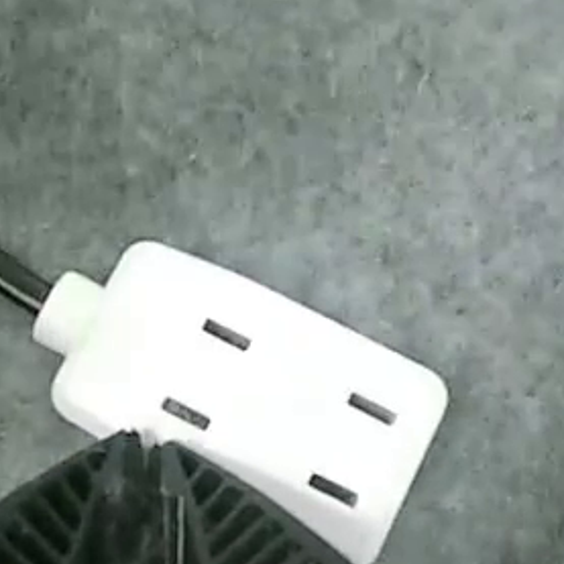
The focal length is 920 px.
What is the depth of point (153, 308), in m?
0.136
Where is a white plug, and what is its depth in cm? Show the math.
Position in the image: (184, 353)
Edges: (50, 297), (412, 475)
Size in the image = √((412 − 50)² + (475 − 297)²) = 403 px
Real size ≈ 5.9 cm
Depth = focal length × real size ÷ size in the image = 920 × 5.9 ÷ 403 = 13.5 cm
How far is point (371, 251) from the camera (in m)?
0.152
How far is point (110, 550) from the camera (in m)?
0.115
